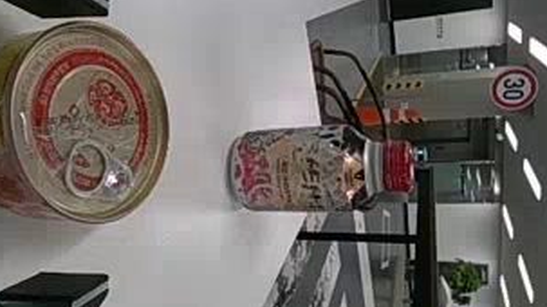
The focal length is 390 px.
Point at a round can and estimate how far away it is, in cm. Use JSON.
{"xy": [65, 129], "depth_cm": 13.4}
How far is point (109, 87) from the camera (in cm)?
15.3
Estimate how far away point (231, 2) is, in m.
0.317
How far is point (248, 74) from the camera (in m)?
0.340
